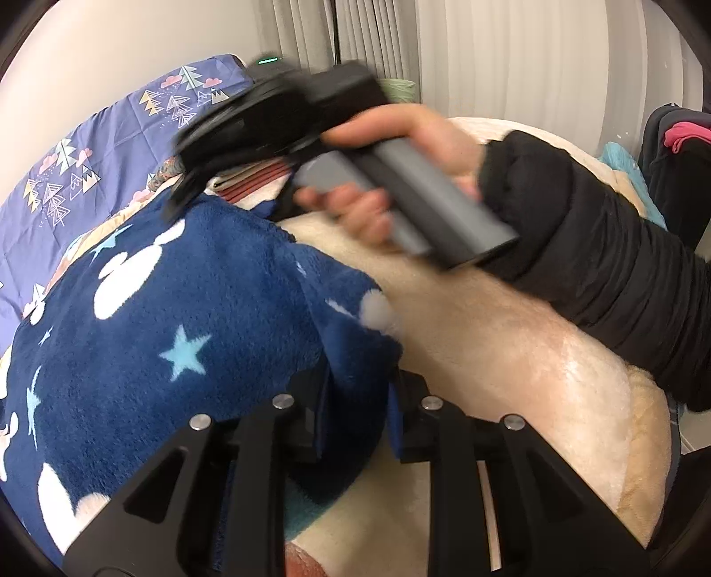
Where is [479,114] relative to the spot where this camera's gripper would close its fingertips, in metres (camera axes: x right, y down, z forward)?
(0.424, -0.606, 0.609)

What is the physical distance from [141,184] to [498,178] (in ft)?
3.274

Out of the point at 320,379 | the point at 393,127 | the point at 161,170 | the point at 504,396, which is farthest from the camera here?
the point at 161,170

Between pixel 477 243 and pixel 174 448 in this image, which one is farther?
pixel 477 243

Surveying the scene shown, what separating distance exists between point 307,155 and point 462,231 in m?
0.096

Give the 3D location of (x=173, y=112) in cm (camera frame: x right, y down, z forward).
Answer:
(-67.6, -62.6, 70.0)

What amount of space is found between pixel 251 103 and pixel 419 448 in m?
0.163

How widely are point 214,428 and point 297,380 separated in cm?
3.3

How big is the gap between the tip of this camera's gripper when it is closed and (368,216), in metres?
0.070

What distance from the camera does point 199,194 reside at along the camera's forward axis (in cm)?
15.3

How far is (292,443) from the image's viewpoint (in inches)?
2.41

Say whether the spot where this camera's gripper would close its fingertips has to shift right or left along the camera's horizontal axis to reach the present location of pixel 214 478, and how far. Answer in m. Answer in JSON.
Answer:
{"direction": "left", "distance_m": 0.036}

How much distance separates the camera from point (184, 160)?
128 mm

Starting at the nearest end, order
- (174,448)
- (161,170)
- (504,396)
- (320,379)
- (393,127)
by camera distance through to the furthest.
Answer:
(174,448) < (320,379) < (504,396) < (393,127) < (161,170)

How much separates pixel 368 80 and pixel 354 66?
1.2 cm

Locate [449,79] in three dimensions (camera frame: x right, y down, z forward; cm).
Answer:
(32.1, -69.5, 70.9)

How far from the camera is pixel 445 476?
0.045 meters

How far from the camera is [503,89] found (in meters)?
0.626

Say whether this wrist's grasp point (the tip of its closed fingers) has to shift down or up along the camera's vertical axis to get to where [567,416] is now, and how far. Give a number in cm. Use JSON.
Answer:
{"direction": "down", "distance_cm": 3.3}

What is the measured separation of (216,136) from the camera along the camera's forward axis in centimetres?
12.1

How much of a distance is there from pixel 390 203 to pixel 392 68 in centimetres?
100.9

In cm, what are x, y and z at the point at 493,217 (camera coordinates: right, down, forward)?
(6.6, -3.1, 11.8)

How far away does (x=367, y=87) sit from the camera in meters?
0.120

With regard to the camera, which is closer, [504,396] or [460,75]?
[504,396]

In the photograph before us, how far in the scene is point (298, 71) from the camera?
0.380ft

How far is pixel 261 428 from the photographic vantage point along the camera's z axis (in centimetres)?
6.0

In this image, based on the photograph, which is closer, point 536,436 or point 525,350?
point 536,436
